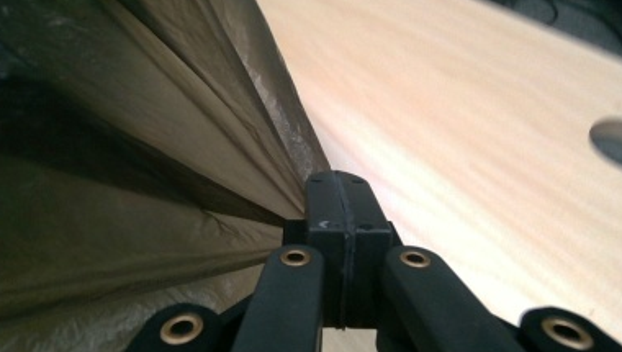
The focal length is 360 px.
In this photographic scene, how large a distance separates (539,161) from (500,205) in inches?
1.96

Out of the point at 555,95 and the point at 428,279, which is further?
the point at 555,95

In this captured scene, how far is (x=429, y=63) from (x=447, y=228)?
16.0cm

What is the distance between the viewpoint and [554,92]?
0.940 feet

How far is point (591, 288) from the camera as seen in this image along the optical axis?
0.653 feet

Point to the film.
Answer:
(197,141)

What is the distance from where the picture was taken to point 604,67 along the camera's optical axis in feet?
0.984

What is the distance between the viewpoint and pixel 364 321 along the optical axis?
0.263 feet

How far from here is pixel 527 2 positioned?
5.099 ft

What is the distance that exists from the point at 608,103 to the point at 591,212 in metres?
0.106

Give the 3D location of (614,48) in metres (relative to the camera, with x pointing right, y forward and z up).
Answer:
(1.129, 1.360, 0.476)

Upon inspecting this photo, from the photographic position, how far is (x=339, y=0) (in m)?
0.380

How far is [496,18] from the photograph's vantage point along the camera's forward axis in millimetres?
346

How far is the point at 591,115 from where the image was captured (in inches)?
10.67

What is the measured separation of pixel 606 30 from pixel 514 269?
1.709 m

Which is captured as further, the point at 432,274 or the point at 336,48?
the point at 336,48

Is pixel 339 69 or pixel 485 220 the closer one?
pixel 485 220

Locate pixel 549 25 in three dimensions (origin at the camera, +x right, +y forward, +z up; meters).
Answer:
(0.959, 1.459, 0.609)
